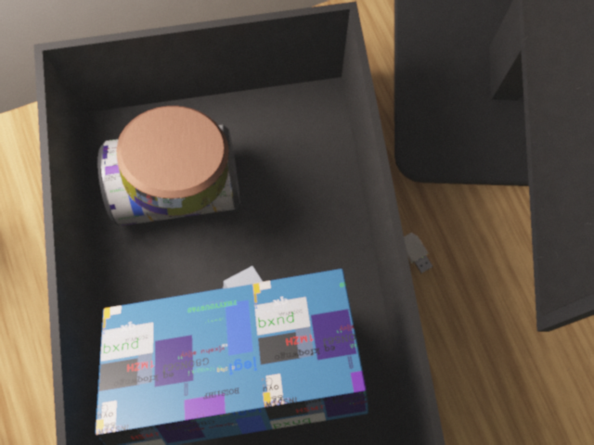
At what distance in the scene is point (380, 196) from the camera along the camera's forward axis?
0.556 metres

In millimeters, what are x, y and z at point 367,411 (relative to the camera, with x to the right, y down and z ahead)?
(47, 128, 482)

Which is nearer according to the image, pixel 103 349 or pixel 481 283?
pixel 103 349

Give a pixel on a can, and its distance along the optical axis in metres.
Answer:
(173, 160), 0.536 metres

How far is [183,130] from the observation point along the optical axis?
0.550 metres

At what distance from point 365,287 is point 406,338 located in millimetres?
99

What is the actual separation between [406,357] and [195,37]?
1.004 feet

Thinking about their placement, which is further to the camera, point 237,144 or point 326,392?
point 237,144

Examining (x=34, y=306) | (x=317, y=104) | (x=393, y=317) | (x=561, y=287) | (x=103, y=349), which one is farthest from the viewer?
(x=317, y=104)

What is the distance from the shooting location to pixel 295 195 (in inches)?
25.70

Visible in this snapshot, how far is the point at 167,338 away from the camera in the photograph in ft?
1.637

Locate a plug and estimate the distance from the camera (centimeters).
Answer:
(417, 252), 63.2 centimeters

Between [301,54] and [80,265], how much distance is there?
0.863 feet

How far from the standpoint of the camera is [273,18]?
57.1 cm

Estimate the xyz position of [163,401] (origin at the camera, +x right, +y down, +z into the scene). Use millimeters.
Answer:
(-88, 118, 469)

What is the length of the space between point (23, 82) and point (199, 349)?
0.615 meters

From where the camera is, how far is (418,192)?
65.6cm

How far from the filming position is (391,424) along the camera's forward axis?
1.960 feet

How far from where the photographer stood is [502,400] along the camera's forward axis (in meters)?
0.605
